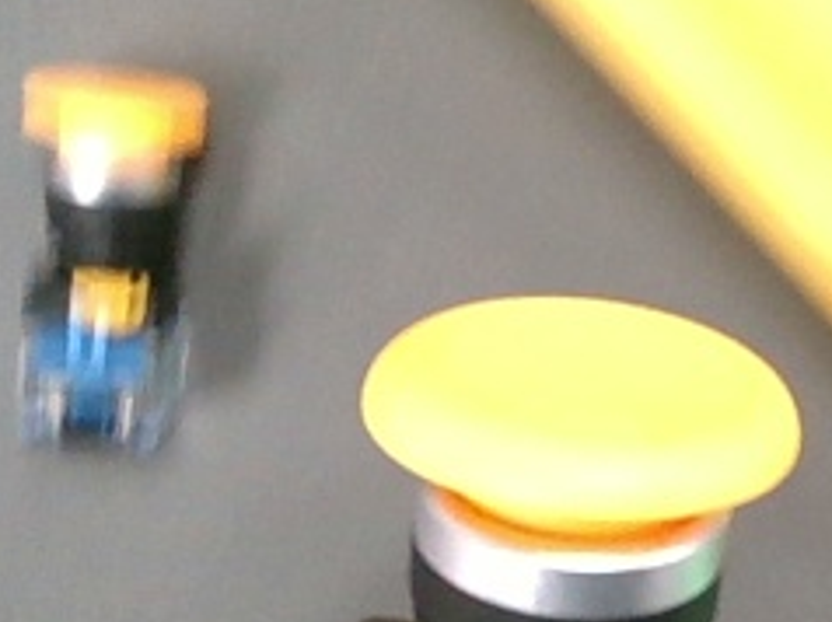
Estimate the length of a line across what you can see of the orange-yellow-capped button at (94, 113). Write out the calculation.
True span ≈ 3.9 cm
Endpoints: (26, 113), (208, 113)
Apparent span = 208 - 26 = 182 px
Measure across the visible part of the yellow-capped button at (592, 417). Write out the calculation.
True span ≈ 3.8 cm
Endpoints: (365, 417), (795, 417)
Apparent span = 795 - 365 = 430 px
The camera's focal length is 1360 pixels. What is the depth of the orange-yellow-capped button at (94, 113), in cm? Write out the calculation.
Distance from the camera = focal length * true span / apparent span = 1360 * 3.9 / 182 = 29.1 cm
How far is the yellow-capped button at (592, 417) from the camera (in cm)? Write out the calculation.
Distance from the camera = focal length * true span / apparent span = 1360 * 3.8 / 430 = 12.0 cm
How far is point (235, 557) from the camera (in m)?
0.349
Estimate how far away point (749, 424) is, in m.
0.119
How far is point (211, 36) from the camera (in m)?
0.315
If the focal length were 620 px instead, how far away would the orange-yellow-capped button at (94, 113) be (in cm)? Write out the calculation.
Distance from the camera = focal length * true span / apparent span = 620 * 3.9 / 182 = 13.3 cm
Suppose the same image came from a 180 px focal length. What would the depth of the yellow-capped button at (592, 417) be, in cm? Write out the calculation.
Distance from the camera = focal length * true span / apparent span = 180 * 3.8 / 430 = 1.6 cm
